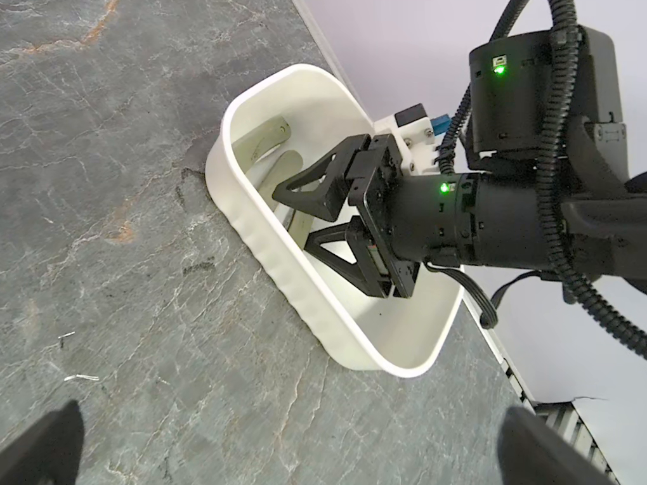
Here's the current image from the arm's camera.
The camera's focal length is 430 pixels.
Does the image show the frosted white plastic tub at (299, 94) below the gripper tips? no
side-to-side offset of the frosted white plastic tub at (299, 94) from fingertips right: 21 mm
